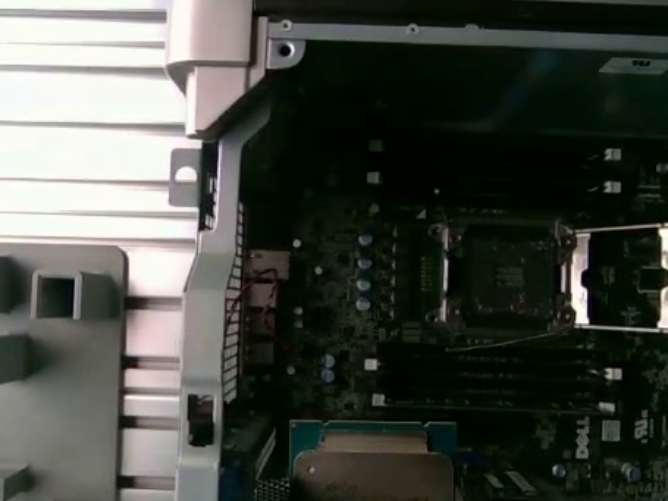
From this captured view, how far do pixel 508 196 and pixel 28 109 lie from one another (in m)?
0.331

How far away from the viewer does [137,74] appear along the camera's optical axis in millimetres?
408

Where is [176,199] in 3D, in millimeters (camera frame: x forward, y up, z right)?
(241, 21, -65)

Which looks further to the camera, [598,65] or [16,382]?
[16,382]

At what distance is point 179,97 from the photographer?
15.98 inches

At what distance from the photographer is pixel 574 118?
0.343m

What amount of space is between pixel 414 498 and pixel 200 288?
0.115 m

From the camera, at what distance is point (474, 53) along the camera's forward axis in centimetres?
24.3

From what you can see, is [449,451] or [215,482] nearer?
[449,451]

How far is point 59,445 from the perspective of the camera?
14.91 inches

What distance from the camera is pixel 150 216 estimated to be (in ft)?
1.307

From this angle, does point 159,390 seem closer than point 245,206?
No

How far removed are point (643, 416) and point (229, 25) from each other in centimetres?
33.2

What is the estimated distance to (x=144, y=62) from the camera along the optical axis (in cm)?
40.8

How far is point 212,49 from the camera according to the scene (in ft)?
0.756

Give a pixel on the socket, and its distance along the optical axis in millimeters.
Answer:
(499, 275), 368 millimeters

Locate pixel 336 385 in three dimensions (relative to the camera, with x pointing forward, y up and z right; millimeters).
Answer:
(365, -85, 2)

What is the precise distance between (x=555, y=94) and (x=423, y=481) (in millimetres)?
234
